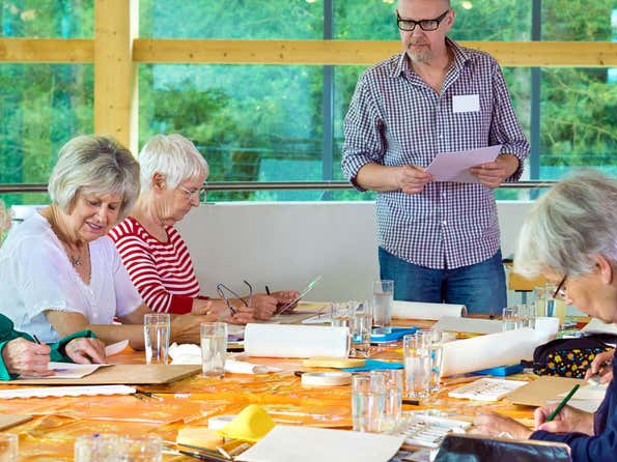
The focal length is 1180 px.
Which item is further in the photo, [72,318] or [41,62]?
[41,62]

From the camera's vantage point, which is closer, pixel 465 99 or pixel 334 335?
pixel 334 335

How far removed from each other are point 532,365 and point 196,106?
20.1 ft

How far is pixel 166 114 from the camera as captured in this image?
345 inches

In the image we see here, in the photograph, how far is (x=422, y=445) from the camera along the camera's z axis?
2.06 meters

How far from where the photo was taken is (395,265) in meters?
4.49

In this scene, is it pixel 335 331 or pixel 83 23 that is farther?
pixel 83 23

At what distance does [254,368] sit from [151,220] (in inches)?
54.8

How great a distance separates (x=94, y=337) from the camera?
3188mm

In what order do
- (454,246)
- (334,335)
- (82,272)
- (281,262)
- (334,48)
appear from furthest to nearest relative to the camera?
(334,48) > (281,262) > (454,246) > (82,272) > (334,335)

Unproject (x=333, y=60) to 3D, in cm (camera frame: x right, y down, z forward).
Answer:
(18, -120, 831)

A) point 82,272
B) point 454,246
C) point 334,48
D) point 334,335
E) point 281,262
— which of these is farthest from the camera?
point 334,48

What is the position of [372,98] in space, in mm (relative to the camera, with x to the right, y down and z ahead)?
(250, -513, 4575)

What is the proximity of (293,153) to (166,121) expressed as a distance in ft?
3.21

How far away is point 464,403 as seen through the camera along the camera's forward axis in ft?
8.16

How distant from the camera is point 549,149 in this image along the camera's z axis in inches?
338

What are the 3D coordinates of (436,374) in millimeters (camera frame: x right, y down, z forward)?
(284, 320, 2615)

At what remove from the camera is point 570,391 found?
245 cm

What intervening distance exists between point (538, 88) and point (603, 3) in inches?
31.1

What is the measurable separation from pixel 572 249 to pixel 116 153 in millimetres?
1910

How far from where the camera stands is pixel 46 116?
354 inches

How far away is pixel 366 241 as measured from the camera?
7.07m

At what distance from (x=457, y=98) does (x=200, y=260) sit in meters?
2.51
